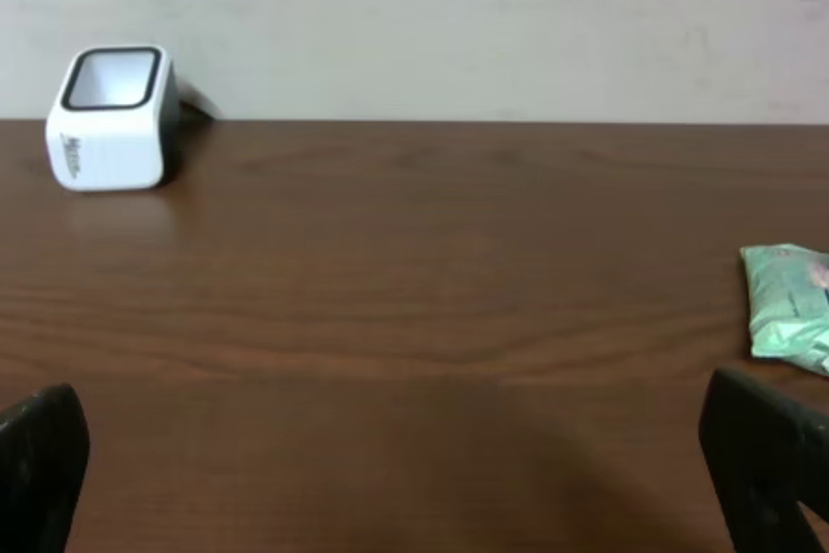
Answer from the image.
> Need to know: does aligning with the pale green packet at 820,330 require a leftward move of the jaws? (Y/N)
N
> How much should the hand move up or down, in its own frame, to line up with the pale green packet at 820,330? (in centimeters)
Shift 11.4 cm down.
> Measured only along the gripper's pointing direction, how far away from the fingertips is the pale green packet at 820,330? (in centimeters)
Estimated 19.0 cm.
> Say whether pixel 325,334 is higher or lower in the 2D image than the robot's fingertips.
In the 2D image, pixel 325,334 appears higher than the robot's fingertips.
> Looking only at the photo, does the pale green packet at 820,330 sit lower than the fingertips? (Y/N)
N.
